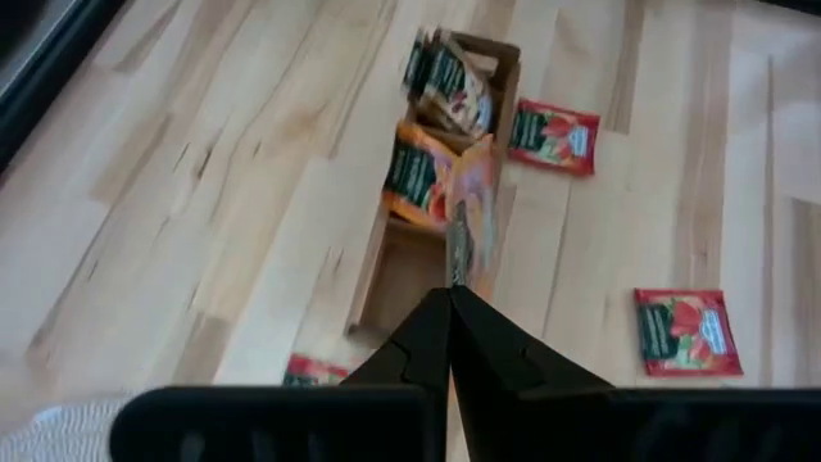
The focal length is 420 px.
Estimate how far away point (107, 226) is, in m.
0.320
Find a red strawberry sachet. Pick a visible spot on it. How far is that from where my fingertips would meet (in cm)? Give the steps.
Where the fingertips would meet: at (451, 308), depth ≈ 11.0 cm
Red strawberry sachet: at (688, 345), depth ≈ 31.2 cm
Ahead = object depth − fingertip depth = 31.2 − 11.0 = 20.2 cm
Right of the fingertips ≈ 19.8 cm
Down from the fingertips ≈ 6.5 cm
Total distance = √(ahead² + right² + down²) = √(20.2² + 19.8² + 6.5²) = 29.0 cm
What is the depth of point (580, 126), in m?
0.368
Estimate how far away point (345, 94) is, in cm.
37.5
